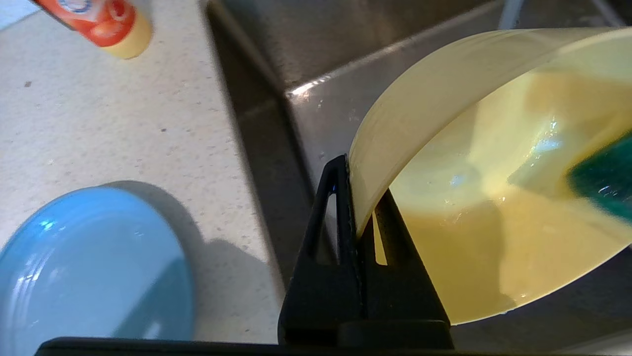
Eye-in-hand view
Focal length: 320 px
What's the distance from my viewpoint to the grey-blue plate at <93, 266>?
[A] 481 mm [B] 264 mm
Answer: [B] 264 mm
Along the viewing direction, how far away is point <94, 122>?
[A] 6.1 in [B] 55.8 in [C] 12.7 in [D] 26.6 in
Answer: [C] 12.7 in
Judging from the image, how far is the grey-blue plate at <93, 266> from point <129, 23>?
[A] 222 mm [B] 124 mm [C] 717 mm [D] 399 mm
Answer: [A] 222 mm
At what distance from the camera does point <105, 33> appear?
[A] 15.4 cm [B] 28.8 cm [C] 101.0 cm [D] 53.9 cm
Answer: [B] 28.8 cm
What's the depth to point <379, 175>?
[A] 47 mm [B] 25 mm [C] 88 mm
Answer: [C] 88 mm
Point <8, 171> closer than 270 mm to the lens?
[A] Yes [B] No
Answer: [B] No
